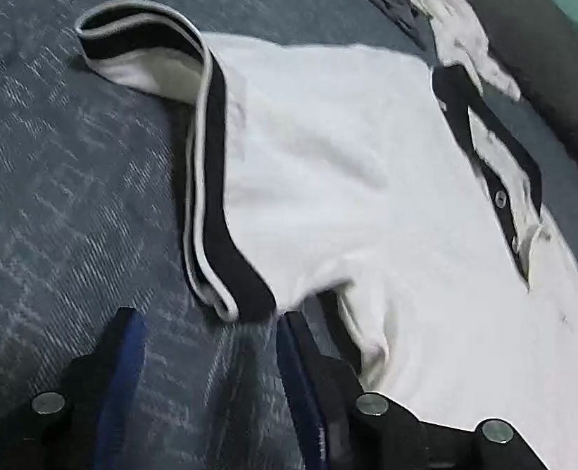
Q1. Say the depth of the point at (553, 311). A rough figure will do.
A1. 14 inches, roughly.

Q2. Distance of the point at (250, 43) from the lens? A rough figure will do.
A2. The point at (250, 43) sits about 9 inches away.

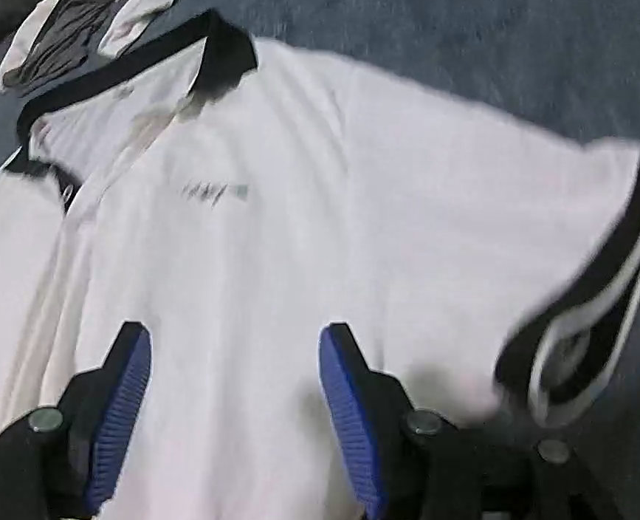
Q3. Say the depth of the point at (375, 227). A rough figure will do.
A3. 9 inches, roughly.

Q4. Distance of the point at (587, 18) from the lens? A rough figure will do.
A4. The point at (587, 18) sits about 10 inches away.

